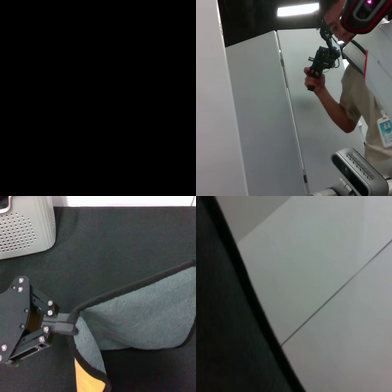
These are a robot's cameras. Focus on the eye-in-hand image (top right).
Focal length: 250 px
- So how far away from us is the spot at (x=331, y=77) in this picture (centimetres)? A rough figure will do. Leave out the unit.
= 137
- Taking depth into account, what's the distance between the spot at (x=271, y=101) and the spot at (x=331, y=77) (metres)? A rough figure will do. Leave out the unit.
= 0.36
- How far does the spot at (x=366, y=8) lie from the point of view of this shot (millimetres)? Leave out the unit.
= 308
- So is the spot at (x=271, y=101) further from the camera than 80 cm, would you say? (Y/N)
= Y
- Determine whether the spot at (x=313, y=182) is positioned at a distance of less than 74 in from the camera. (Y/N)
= Y
